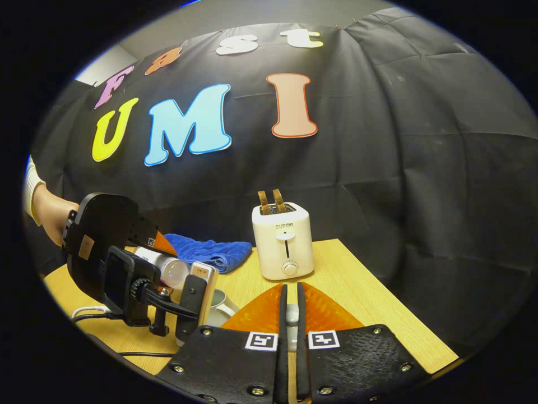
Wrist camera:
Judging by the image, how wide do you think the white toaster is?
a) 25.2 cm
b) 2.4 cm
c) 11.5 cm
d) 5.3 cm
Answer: c
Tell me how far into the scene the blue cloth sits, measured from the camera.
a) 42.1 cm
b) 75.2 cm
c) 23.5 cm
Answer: a
